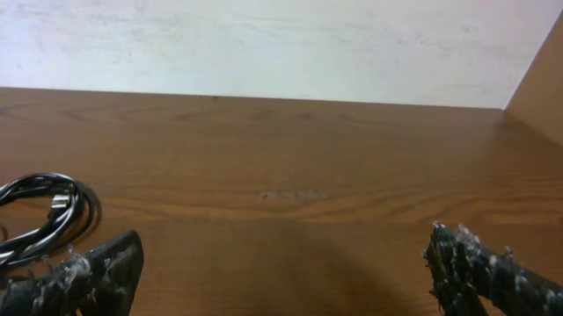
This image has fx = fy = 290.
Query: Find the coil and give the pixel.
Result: (40, 215)
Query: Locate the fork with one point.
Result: I can't answer that: there isn't a fork in the photo.
